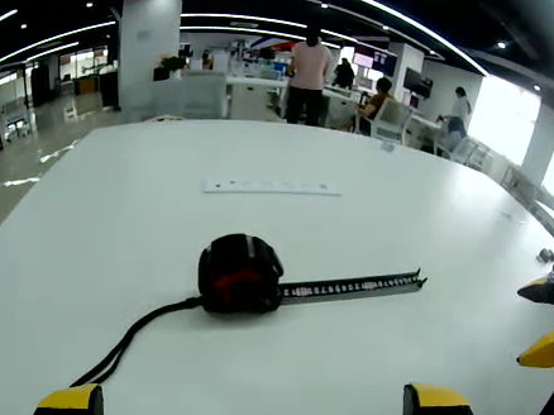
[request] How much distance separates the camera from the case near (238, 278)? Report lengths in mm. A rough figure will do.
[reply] 254mm
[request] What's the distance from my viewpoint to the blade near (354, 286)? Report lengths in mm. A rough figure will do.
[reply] 336mm
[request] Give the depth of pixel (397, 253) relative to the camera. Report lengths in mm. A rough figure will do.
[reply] 435mm
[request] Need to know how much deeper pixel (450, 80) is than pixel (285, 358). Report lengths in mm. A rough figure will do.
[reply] 4686mm
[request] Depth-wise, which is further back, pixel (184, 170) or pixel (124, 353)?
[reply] pixel (184, 170)
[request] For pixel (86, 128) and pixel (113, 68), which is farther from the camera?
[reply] pixel (113, 68)
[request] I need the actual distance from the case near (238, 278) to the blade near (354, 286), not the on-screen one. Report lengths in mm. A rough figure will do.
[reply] 168mm
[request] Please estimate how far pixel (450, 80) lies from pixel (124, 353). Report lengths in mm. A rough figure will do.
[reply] 7211mm
